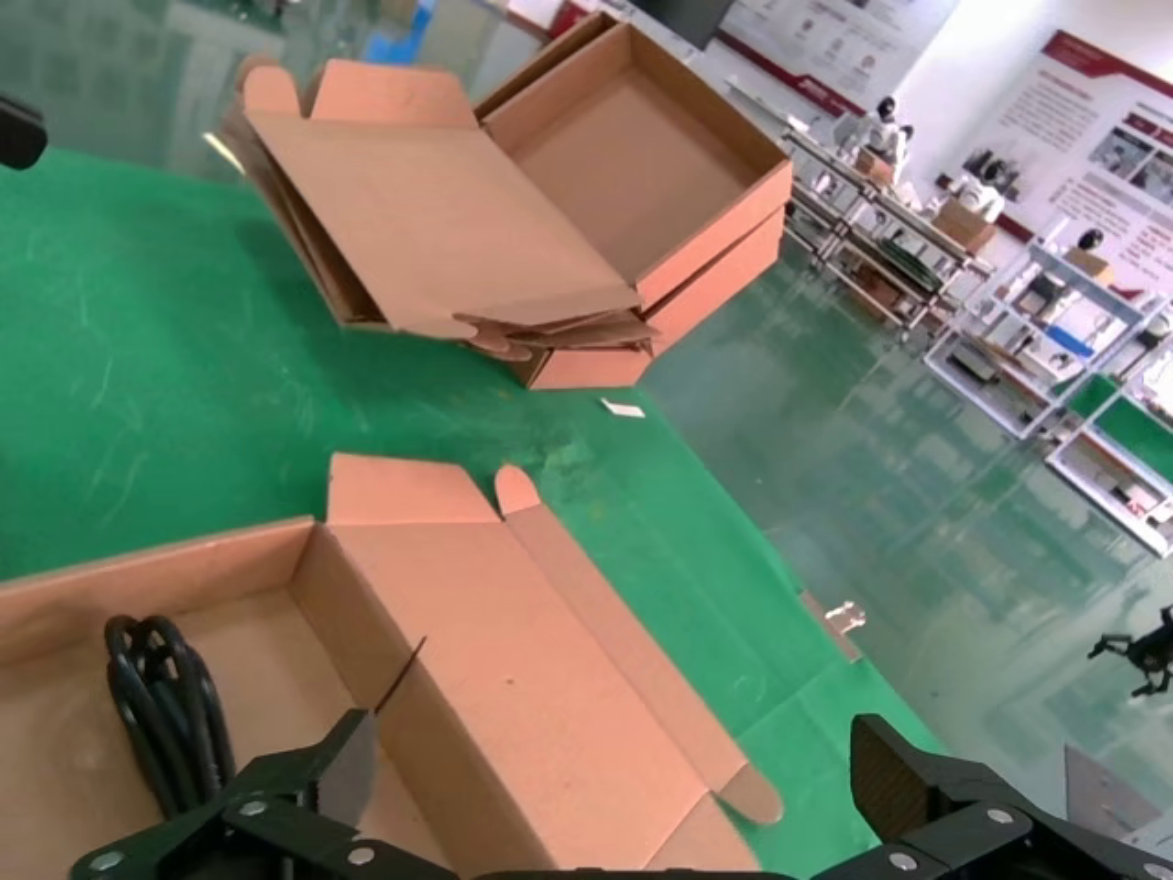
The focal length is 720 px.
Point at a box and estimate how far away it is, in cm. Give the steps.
Location: (539, 215)
Opposite edges: (292, 240), (790, 174)
Size in the image = √((790 − 292)² + (240 − 174)²) = 502 px
True size ≈ 41.4 cm
Distance from the camera = focal length × true size / size in the image = 720 × 41.4 / 502 = 59.4 cm
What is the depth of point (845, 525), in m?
2.654
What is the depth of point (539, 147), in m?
0.729
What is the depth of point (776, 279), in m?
4.977
